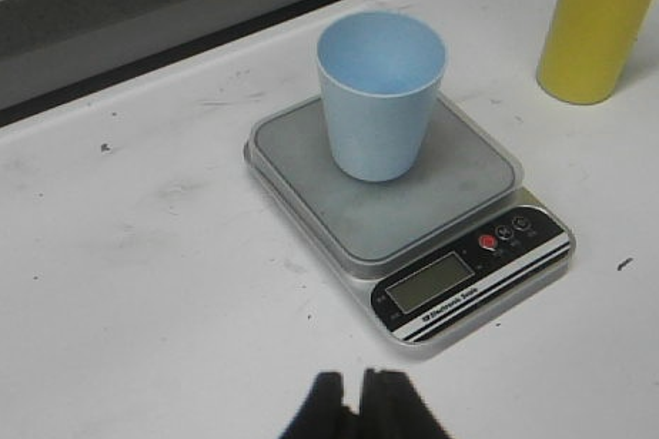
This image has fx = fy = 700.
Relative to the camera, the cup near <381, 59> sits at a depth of 43.5 centimeters.
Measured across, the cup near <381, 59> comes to 6.4 centimeters.
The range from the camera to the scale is 44.1 centimeters.
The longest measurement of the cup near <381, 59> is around 10.0 centimeters.
